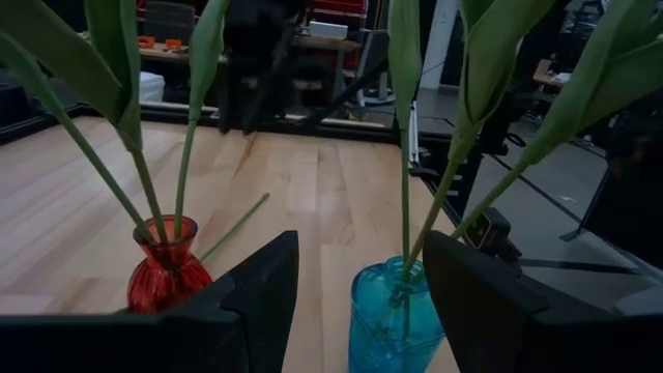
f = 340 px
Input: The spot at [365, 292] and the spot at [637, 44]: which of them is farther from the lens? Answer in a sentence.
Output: Of the spot at [365, 292] and the spot at [637, 44], the one with the larger depth is the spot at [365, 292].
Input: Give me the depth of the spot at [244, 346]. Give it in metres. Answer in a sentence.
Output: The spot at [244, 346] appears at a camera distance of 0.059 m.
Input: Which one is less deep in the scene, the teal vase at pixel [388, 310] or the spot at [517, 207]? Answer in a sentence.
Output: Between the teal vase at pixel [388, 310] and the spot at [517, 207], the one closer to the camera is the teal vase at pixel [388, 310].
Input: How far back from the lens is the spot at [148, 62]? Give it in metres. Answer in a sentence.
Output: By my estimate, the spot at [148, 62] is 2.753 m from the camera.
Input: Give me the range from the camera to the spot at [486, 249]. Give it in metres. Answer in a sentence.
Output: The spot at [486, 249] appears at a camera distance of 0.403 m.
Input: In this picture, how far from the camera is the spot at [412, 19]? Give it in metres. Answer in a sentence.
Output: The camera is separated from the spot at [412, 19] by 0.196 m.
